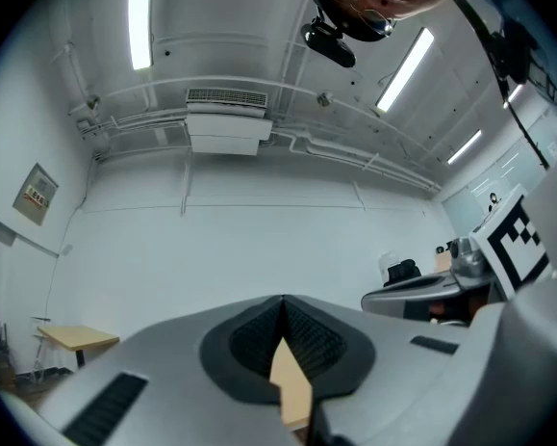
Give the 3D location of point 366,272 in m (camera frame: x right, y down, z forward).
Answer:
(1.020, 0.570, 1.489)

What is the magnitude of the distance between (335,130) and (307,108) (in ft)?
1.737

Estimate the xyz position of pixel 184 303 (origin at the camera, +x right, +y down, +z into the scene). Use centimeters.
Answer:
(-75.6, 64.2, 95.4)

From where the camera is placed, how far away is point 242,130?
135.4 centimetres

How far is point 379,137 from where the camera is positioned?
2373 millimetres

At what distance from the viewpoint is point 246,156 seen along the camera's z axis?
1849 millimetres

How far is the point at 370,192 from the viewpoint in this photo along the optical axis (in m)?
2.215

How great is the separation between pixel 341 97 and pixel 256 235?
224.1 cm

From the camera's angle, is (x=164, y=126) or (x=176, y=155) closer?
(x=164, y=126)

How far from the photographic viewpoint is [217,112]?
1172mm

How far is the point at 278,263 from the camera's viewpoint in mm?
1305

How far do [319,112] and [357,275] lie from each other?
2.312 metres

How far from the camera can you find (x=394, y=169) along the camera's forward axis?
6.782ft

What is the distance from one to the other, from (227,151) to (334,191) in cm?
148.7

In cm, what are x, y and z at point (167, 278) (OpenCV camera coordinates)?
(-92.5, 46.1, 100.0)

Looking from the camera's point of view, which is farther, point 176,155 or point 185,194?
point 176,155

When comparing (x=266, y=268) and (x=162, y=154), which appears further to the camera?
(x=162, y=154)

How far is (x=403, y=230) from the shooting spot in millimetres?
2025

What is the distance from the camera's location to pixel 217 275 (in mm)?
1127

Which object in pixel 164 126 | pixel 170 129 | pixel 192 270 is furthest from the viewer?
pixel 170 129

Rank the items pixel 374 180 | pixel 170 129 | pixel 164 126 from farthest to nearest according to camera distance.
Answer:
pixel 374 180
pixel 170 129
pixel 164 126

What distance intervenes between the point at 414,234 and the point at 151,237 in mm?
3798

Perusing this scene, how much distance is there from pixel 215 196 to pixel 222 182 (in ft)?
0.679
